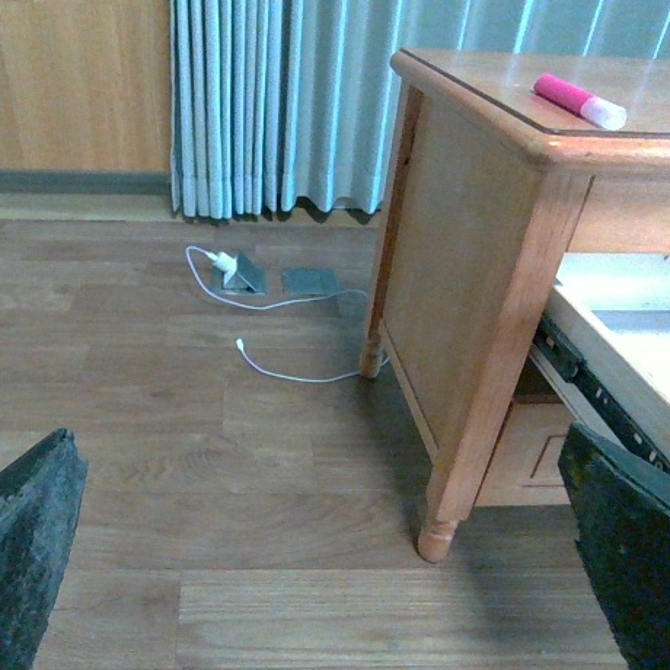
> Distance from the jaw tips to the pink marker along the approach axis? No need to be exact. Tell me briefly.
Around 36 centimetres to go.
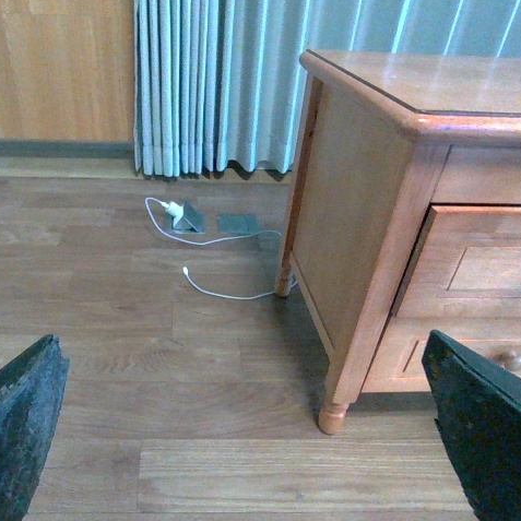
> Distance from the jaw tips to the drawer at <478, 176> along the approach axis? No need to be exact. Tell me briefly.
Around 34 centimetres to go.
